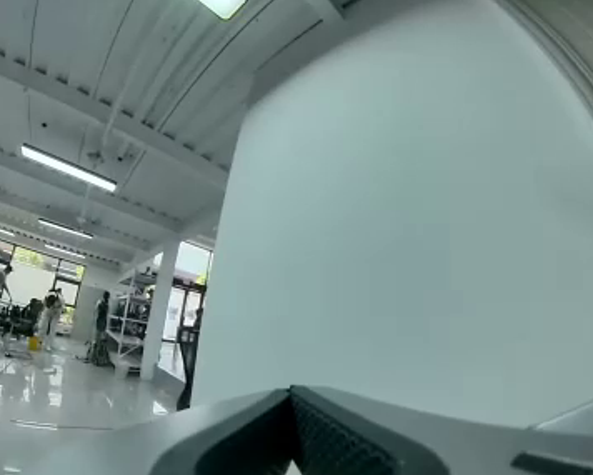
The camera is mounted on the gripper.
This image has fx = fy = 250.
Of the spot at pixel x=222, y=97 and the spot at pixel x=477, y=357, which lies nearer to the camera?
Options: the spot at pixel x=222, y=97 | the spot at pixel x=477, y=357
the spot at pixel x=477, y=357
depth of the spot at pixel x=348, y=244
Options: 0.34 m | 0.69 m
0.69 m
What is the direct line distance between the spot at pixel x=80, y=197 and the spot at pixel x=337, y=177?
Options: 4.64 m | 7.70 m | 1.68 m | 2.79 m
4.64 m
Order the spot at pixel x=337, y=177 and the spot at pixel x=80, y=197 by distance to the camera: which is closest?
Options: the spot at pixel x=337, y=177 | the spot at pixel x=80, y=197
the spot at pixel x=337, y=177
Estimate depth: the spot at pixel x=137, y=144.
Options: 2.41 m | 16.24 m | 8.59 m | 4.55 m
2.41 m
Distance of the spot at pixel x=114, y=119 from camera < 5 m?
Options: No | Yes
Yes
